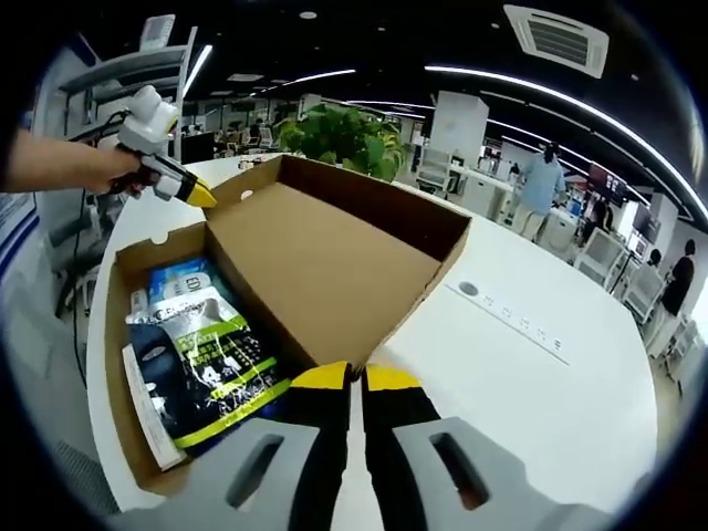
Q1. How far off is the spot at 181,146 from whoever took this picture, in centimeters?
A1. 173.9 cm.

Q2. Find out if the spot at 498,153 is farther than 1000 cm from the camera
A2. No.

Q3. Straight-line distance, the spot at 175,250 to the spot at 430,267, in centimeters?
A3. 33.0 cm.

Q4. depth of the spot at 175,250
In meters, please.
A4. 0.259 m.

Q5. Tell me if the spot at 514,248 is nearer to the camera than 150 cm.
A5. Yes.

